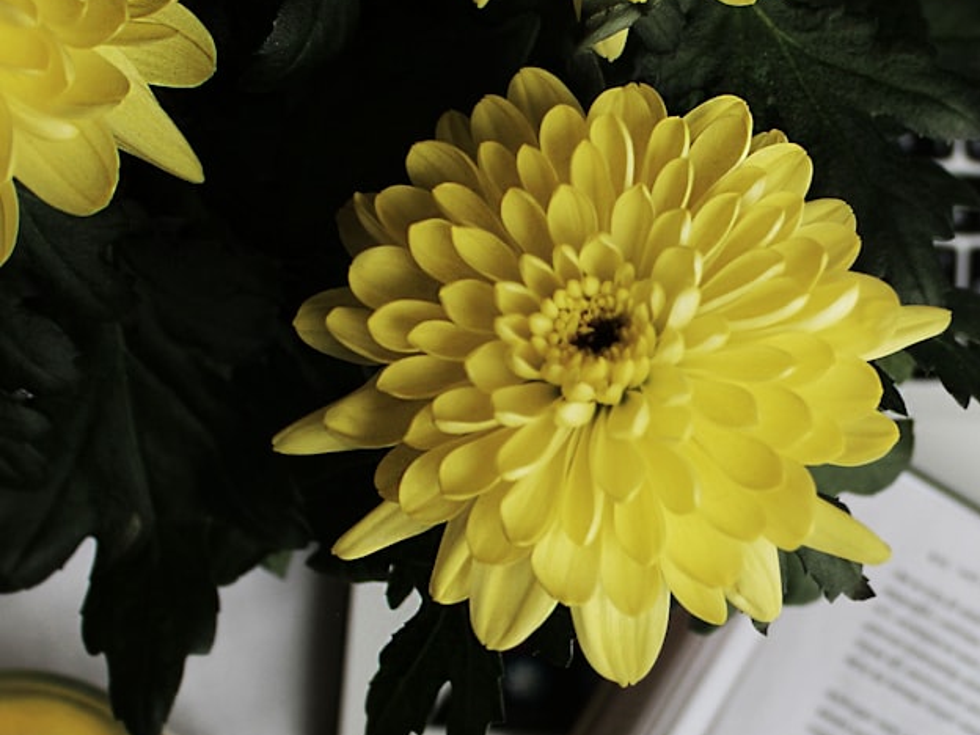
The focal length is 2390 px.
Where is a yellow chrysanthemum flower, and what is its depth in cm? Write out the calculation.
Pixel: (607, 365)
Endpoints: (352, 261), (875, 459)
Size in pixels = √((875 - 352)² + (459 - 261)²) = 559 px
True size ≈ 8.8 cm
Distance from the camera = focal length × true size / size in pixels = 2390 × 8.8 / 559 = 37.6 cm
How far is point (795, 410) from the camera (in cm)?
37.6
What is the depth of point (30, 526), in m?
0.439
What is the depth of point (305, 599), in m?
0.600
